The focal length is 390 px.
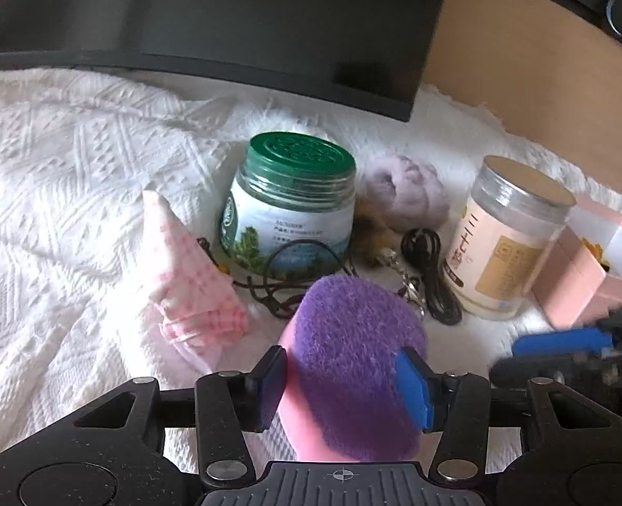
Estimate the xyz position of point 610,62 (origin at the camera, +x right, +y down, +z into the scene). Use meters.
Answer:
(0.427, -0.285, 0.391)

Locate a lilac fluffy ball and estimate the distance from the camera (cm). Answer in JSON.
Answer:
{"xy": [407, 193], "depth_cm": 32.3}

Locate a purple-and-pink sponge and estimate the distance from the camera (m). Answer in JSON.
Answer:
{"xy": [356, 360], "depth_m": 0.135}

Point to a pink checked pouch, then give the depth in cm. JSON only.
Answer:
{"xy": [189, 266], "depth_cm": 18.3}

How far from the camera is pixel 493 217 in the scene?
236 mm

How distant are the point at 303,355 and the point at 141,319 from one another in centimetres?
9.7

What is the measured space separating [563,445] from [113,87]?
1.504ft

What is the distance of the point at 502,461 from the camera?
0.166 meters

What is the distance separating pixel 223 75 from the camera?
13.79 inches

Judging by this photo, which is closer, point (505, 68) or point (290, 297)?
point (290, 297)

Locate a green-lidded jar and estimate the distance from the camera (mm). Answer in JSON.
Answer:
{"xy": [291, 199], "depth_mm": 210}

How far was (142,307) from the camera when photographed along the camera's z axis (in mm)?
187

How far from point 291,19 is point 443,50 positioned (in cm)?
22.4

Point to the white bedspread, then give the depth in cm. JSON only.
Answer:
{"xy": [25, 209], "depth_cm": 22.3}

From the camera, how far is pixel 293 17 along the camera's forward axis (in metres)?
0.319

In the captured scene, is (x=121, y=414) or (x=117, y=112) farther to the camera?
(x=117, y=112)

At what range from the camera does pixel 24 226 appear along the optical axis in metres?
0.219

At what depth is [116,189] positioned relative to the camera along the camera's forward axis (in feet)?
0.779

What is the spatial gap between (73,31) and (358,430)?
46.8 cm

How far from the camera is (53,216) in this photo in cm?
22.4

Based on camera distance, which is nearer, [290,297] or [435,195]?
[290,297]

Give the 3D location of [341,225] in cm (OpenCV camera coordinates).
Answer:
(1.8, -1.6, 23.0)
